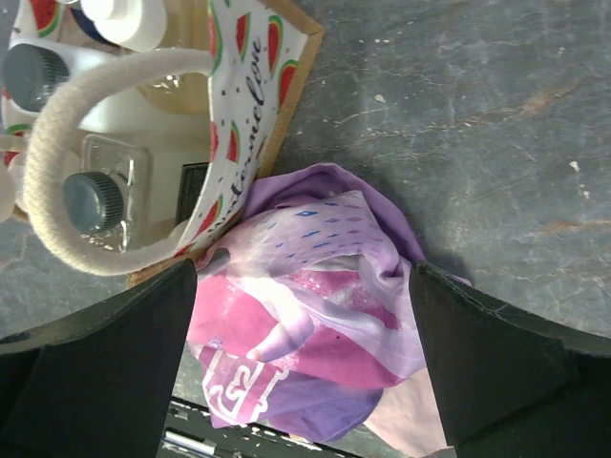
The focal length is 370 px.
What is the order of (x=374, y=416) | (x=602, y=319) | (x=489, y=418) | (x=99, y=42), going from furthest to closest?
(x=374, y=416), (x=602, y=319), (x=99, y=42), (x=489, y=418)

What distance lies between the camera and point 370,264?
29.1 centimetres

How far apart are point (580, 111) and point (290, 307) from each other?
0.266 meters

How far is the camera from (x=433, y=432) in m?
0.358

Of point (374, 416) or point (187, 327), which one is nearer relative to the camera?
point (187, 327)

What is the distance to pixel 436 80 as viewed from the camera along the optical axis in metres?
0.303

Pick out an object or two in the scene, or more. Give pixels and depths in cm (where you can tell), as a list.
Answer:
- pink-purple cloth (315, 286): 28.1 cm
- clear bottle (105, 181)

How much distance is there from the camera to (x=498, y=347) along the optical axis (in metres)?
0.080

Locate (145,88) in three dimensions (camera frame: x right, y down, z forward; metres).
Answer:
(-0.096, -0.085, 0.221)

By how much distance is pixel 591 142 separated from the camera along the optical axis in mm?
280

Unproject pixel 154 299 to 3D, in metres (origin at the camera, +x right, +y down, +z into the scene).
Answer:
(-0.045, 0.020, 0.110)

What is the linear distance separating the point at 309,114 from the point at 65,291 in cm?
39.3

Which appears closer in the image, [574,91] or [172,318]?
[172,318]

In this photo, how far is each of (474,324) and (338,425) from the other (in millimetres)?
274

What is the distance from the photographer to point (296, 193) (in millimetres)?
318

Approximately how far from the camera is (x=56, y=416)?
0.068m

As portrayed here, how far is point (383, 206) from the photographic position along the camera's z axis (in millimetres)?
319

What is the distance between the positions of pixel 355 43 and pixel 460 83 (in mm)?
93
